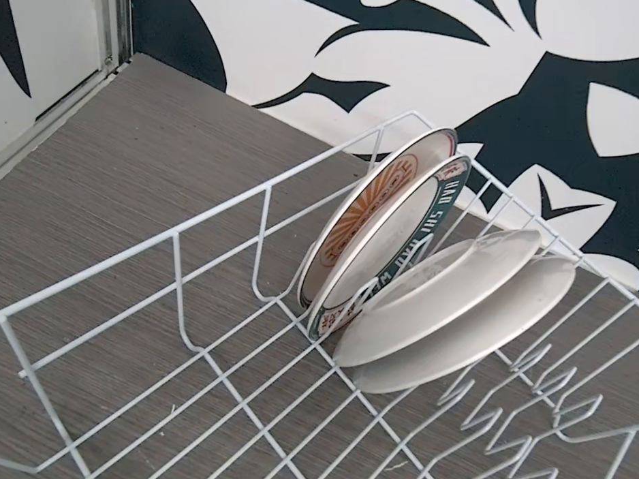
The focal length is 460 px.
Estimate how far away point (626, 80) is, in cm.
46.8
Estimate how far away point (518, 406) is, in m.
0.437
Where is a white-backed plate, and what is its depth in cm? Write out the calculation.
Position in the image: (458, 277)
Endpoints: (334, 352), (538, 231)
Span in the image = √((538 − 334)² + (352 − 231)²) = 237 px
Physical span ≈ 16.4 cm
Depth = focal length × physical span / span in the image = 460 × 16.4 / 237 = 31.8 cm
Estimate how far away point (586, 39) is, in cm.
45.6
